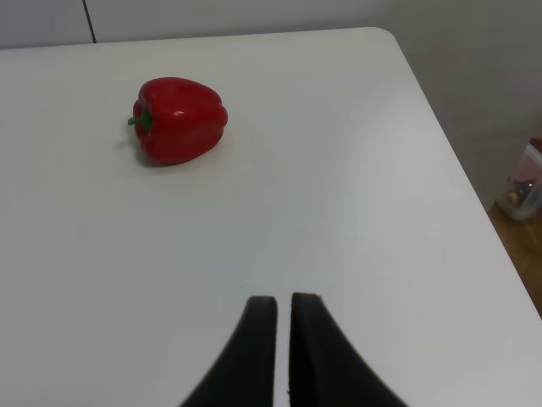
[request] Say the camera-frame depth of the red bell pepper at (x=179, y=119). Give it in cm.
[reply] 48.3 centimetres
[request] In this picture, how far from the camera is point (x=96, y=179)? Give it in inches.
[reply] 20.1 inches
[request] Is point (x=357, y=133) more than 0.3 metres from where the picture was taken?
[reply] Yep
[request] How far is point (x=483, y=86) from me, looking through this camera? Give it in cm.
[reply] 84.4 centimetres
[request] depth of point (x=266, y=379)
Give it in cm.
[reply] 8.3 centimetres
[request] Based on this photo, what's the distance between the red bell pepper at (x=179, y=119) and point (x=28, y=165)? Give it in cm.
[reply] 16.7 centimetres
